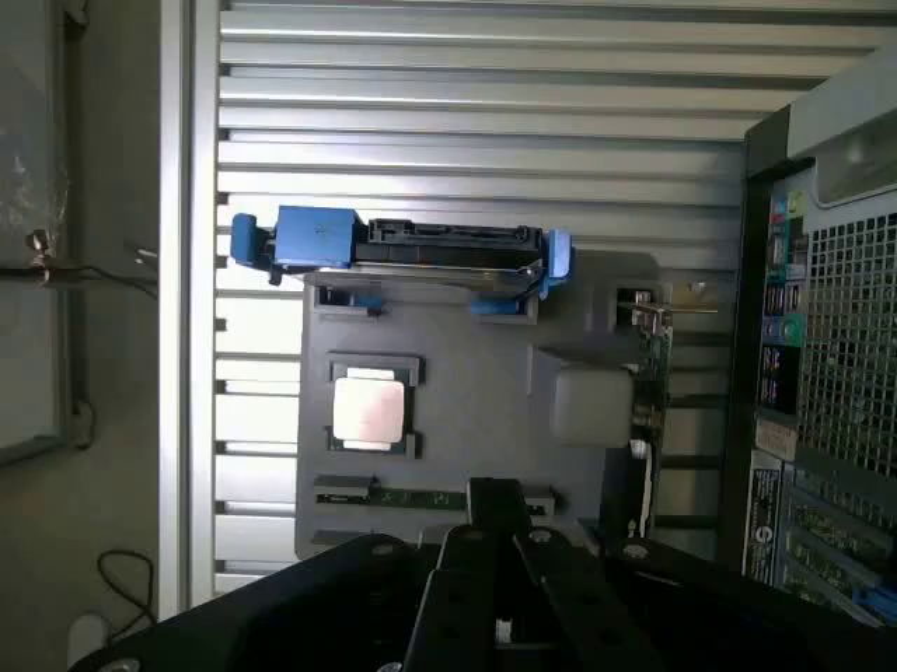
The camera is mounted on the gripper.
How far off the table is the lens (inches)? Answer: Roughly 13.8 inches
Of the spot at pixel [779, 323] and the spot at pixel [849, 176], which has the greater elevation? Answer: The spot at pixel [849, 176]
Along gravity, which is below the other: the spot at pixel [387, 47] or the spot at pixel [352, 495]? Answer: The spot at pixel [387, 47]
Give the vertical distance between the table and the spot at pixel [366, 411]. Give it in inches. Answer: Roughly 1.0 inches
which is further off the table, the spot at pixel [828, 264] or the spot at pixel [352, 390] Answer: The spot at pixel [828, 264]
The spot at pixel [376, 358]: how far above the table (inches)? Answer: Roughly 0.8 inches
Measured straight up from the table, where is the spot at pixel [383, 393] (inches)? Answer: Roughly 0.9 inches
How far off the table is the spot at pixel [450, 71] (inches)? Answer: Roughly 0.0 inches
